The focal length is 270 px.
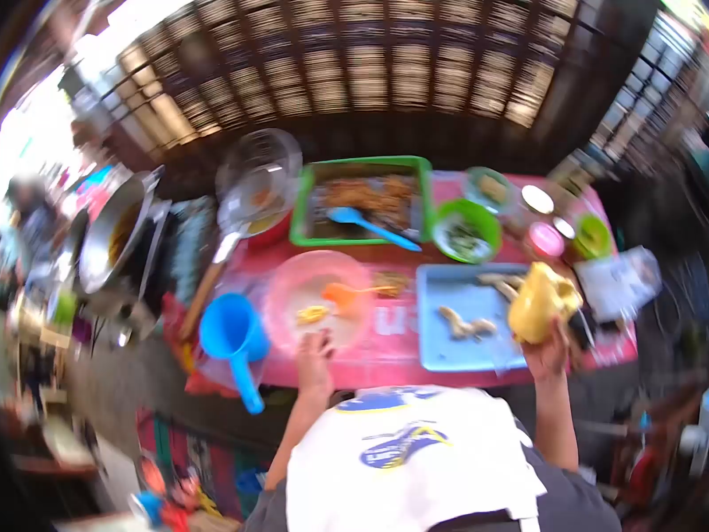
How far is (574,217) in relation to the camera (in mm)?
595

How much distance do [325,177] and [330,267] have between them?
0.313 meters

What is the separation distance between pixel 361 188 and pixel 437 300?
1.212 feet

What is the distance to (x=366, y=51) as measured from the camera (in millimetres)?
739

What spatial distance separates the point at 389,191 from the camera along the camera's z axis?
0.728 m

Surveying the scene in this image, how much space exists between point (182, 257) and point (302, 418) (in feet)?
2.184

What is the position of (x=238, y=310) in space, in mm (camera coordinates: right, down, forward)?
(-249, 94, 540)

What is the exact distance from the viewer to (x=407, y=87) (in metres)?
0.876

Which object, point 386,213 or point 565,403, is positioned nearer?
point 565,403

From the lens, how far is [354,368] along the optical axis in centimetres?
55.5

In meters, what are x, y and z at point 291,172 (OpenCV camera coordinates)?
(-0.159, -0.231, 0.634)

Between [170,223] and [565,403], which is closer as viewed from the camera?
[565,403]

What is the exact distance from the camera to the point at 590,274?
19.75 inches

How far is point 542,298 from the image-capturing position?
29.3cm

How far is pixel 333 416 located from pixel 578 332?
582 mm

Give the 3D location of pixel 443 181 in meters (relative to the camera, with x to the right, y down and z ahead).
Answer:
(0.239, -0.233, 0.691)

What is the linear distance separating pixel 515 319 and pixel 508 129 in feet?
3.211

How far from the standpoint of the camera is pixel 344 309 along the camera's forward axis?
1.922ft

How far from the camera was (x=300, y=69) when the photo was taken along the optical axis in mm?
816

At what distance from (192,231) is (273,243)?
346mm
